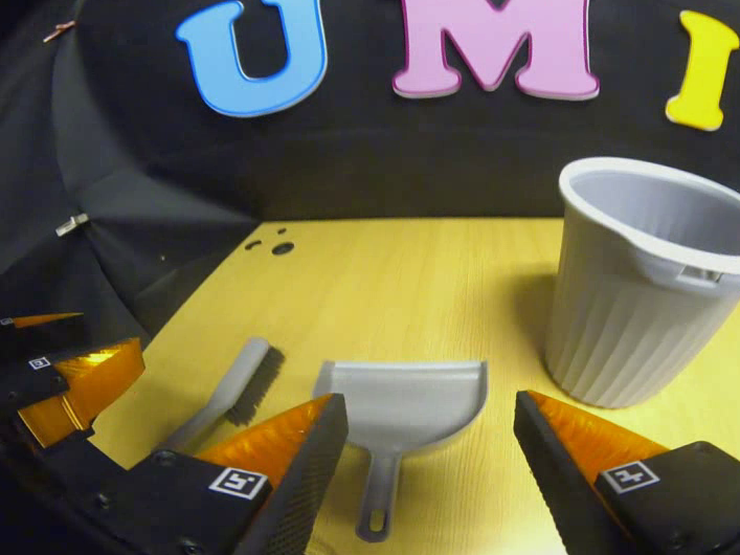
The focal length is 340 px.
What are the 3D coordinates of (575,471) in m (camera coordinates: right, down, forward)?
(0.058, 0.069, 0.071)

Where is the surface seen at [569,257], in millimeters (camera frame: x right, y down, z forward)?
(167, -18, 245)

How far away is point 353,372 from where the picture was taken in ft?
1.327

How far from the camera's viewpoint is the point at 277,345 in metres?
0.495

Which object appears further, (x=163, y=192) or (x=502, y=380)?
(x=163, y=192)

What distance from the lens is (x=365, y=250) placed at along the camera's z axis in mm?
670

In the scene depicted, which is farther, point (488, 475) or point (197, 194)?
point (197, 194)

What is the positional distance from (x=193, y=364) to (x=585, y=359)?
0.548 m

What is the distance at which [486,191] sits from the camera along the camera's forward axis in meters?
0.620

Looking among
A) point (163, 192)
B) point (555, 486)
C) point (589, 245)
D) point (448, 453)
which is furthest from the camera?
point (163, 192)

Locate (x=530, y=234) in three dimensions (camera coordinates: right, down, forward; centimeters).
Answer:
(32.8, -10.0, 62.8)

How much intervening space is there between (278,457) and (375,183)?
0.622m

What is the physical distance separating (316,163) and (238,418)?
20.73 inches

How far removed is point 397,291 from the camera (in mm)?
550

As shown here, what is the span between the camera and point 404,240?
0.679 meters

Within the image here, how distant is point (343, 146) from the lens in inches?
23.03

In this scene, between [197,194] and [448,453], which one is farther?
[197,194]

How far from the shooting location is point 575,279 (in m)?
0.242

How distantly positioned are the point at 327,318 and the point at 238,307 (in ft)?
0.614

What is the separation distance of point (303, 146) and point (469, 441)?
2.007 feet

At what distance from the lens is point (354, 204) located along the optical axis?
0.700 metres

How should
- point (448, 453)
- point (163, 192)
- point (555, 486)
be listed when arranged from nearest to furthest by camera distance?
point (555, 486) < point (448, 453) < point (163, 192)

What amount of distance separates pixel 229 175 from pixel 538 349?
2.297 ft
